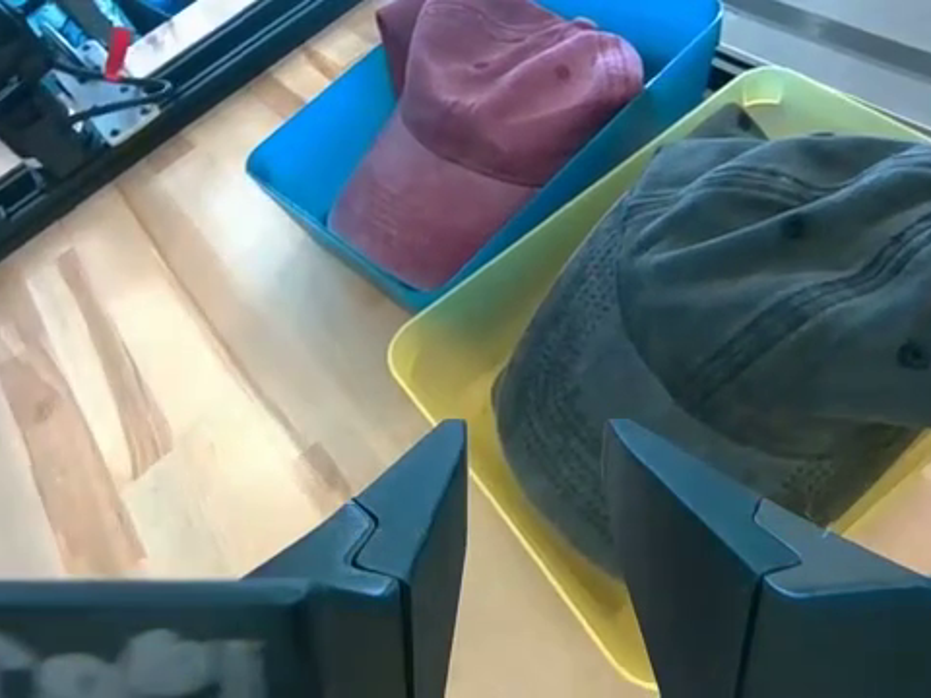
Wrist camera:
Does moving the yellow bin located at (449,351) to where the cap located at (829,293) is mean moving it farther from the camera or closer to the camera?
Answer:
closer
Based on this photo, does the end effector appear left of the brim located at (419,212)? (Y/N)
Answer:
N
Someone wants to drag the yellow bin located at (449,351) to the cap located at (829,293). Do they drag it right or left in the picture?
Answer:
right
in this photo, which way does the maroon hat have to slide to end up at the cap located at (829,293): right or left?
Answer:
right
In camera depth, does carrying the cap located at (829,293) to the brim take it farther from the lens or closer to the lens?
Answer:
farther
Ignoring left and right, is the maroon hat up or down from the brim in the picture?
Answer:
up
